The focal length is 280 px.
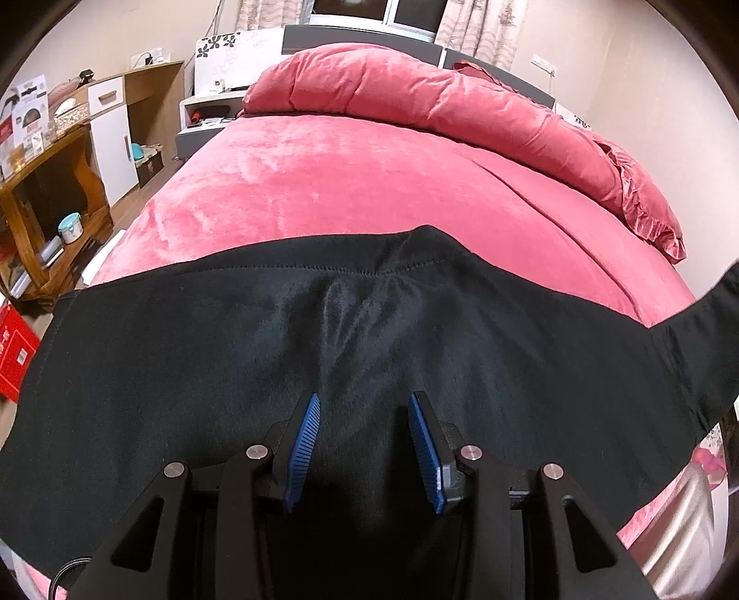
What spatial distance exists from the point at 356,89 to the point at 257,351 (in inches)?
24.60

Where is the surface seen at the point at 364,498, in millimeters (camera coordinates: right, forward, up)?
(0, 98, -71)

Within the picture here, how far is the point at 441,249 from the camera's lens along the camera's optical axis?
6.99 inches

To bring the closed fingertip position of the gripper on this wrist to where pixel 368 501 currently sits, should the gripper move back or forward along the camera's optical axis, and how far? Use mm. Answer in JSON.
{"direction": "back", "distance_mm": 33}

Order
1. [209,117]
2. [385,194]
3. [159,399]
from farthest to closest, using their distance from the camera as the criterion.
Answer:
1. [209,117]
2. [385,194]
3. [159,399]

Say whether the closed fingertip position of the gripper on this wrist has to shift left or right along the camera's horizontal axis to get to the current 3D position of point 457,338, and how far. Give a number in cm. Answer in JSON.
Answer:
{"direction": "right", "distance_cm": 5.0}

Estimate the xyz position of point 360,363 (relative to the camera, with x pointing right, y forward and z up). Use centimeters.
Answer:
(-0.2, 12.8, -1.9)

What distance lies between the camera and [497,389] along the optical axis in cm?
12.9

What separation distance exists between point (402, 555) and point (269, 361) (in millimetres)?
103

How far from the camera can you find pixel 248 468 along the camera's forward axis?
2.69 inches

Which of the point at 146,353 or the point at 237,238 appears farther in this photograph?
the point at 237,238

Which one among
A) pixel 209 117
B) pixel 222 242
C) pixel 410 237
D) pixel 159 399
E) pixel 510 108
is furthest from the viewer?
pixel 209 117

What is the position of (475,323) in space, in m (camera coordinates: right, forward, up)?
(0.063, 0.151, -0.001)

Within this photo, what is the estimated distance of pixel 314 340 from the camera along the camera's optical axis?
0.427 feet

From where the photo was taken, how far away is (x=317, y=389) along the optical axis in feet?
0.39

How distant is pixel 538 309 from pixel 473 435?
0.10 m

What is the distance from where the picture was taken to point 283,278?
148mm

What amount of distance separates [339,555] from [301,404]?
0.214 feet

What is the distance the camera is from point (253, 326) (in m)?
0.13

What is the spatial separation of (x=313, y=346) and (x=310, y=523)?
0.257 ft

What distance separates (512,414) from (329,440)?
0.292 ft

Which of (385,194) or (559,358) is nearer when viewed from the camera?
(559,358)

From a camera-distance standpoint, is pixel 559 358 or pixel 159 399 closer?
pixel 159 399

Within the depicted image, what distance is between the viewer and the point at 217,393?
0.366ft

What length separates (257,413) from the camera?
0.11 meters

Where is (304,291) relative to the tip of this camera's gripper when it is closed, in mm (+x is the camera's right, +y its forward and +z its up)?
(-31, 14, 51)

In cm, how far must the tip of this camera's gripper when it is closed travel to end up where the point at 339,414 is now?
2.0
